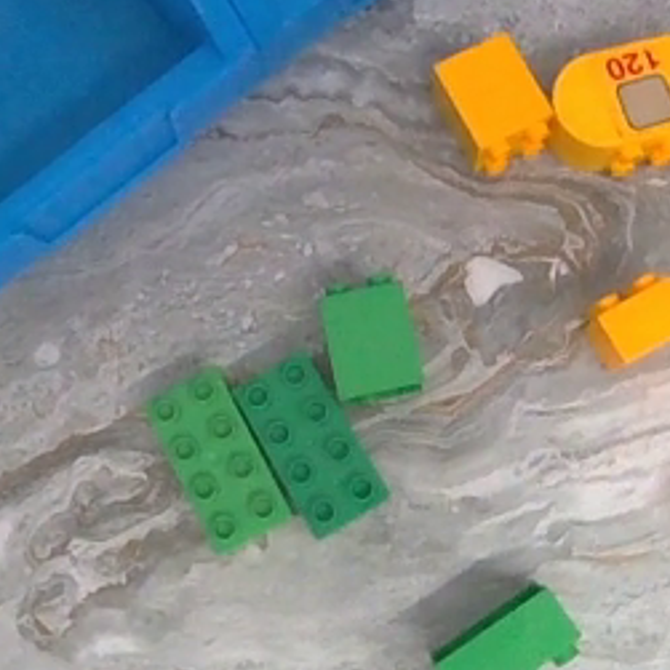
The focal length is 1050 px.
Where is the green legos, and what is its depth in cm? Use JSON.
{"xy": [270, 449], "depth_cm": 38.9}
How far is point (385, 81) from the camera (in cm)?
44.0
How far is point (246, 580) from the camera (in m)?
0.397
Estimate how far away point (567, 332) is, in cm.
40.5
